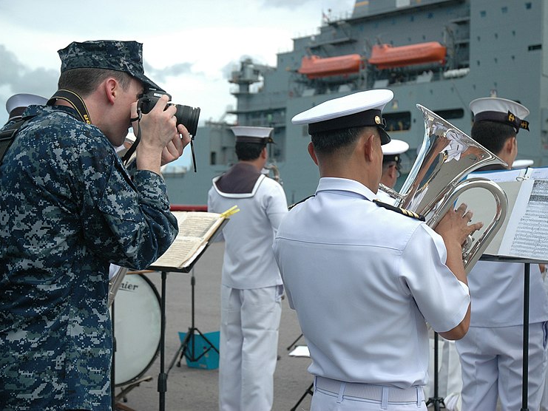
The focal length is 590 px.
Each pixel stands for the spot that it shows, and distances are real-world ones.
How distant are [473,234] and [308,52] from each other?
93.2ft

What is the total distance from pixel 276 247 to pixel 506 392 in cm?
198

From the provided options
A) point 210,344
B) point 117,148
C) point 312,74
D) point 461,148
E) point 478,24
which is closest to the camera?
point 461,148

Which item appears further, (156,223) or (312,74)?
(312,74)

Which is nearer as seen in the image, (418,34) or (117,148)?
(117,148)

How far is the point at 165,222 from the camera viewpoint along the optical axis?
6.00ft

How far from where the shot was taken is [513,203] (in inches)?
105

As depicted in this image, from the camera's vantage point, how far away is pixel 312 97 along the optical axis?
1121 inches

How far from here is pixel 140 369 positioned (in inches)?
202

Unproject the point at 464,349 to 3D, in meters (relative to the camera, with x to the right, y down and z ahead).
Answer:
(1.11, 0.84, 3.42)

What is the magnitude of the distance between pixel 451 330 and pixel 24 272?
4.25ft

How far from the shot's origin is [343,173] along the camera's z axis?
194 centimetres

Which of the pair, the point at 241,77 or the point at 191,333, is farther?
the point at 241,77

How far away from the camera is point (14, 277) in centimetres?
171

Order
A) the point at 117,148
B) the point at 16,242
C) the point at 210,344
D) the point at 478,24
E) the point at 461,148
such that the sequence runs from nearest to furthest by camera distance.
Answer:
1. the point at 16,242
2. the point at 461,148
3. the point at 117,148
4. the point at 210,344
5. the point at 478,24

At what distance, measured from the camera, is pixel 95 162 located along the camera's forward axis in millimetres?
1708

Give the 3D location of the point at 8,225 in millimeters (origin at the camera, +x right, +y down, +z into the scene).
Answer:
(-771, 59, 1720)

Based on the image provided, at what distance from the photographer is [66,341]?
173 centimetres

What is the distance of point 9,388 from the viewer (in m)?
1.70

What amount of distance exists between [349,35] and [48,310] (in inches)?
1145

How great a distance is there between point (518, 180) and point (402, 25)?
25.9m

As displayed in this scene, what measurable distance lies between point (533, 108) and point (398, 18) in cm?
805

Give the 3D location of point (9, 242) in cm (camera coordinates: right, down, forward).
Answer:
(-76, 11, 171)
